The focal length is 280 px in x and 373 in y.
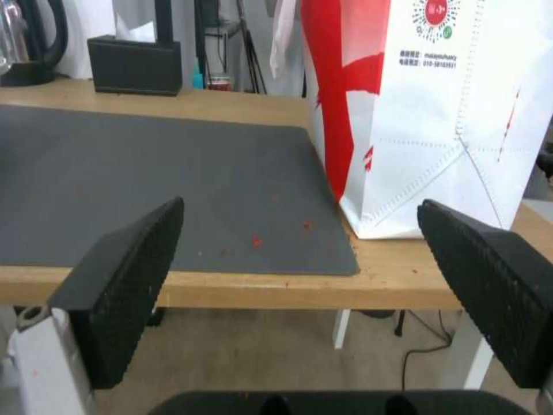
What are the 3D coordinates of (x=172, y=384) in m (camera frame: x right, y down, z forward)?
(-0.392, 0.502, 1.041)

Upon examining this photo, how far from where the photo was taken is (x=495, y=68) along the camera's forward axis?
272mm

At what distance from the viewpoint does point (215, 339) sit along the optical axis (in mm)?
1209

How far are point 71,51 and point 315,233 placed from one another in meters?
0.85

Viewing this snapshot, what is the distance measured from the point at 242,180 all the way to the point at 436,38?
0.892 feet

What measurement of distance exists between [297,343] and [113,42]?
1.07 meters

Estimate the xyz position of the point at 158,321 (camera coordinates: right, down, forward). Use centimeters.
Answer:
(-52.6, 38.4, 123.7)

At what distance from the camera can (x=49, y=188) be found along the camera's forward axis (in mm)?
351

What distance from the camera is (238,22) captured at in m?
2.28

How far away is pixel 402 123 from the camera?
0.29m

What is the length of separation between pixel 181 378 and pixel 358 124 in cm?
105.1

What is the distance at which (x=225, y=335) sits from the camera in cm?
122.9

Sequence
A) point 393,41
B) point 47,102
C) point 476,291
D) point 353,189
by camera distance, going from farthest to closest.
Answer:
point 47,102 > point 353,189 > point 393,41 > point 476,291

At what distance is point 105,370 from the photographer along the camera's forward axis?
70 mm

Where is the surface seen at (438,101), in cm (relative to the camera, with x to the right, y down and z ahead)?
(16.7, -8.1, 28.3)

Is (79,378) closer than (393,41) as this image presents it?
Yes

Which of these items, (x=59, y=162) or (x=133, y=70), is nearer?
(x=59, y=162)

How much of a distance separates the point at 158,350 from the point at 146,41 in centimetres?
88.2

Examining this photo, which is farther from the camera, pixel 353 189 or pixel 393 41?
pixel 353 189

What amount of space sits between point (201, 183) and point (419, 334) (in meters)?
1.35

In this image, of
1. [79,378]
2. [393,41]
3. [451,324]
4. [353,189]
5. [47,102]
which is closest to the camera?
[79,378]

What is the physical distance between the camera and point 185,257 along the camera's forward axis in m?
0.28

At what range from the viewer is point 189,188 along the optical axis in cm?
38.8
